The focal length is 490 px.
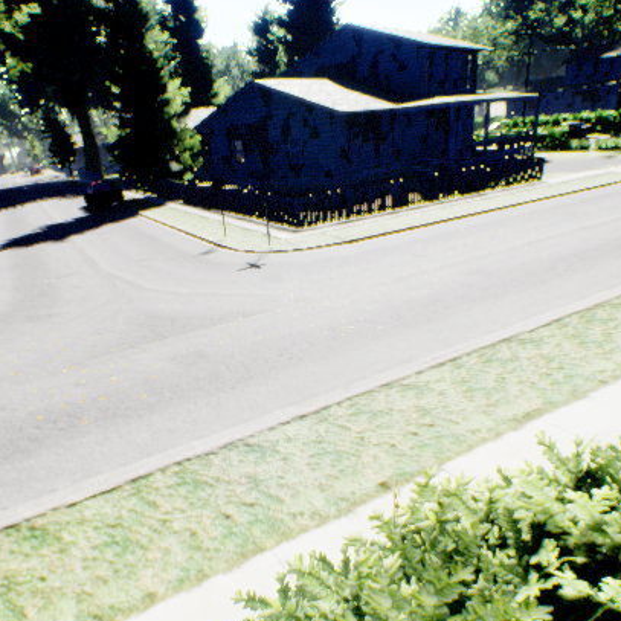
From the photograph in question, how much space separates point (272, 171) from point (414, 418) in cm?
1255

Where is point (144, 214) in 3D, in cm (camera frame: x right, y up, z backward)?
(-990, 558, -2882)

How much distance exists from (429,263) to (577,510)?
453 inches

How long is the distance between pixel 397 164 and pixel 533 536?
3359 centimetres

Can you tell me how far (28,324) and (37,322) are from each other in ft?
0.72

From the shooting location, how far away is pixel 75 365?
937 centimetres

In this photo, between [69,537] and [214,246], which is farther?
[214,246]

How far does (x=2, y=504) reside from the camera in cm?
564

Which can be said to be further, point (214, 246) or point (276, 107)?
point (276, 107)

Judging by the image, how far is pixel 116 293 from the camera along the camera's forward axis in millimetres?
13883

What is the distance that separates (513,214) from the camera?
2019 centimetres

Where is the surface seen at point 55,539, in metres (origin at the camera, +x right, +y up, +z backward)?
(-2.75, -2.47, -4.90)

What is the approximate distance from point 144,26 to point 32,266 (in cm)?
2307

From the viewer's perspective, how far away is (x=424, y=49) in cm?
3521

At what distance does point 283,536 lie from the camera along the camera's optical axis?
4807mm

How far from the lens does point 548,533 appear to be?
136 inches

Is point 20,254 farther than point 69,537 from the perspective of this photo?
Yes

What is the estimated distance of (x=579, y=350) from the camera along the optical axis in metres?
8.36

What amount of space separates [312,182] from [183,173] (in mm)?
11682

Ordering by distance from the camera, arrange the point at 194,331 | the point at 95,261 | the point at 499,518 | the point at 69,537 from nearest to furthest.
the point at 499,518 < the point at 69,537 < the point at 194,331 < the point at 95,261

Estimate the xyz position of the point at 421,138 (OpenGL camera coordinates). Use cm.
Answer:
(786, 1224, -3695)

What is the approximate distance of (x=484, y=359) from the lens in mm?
8267

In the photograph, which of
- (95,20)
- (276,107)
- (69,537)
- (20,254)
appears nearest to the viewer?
(69,537)
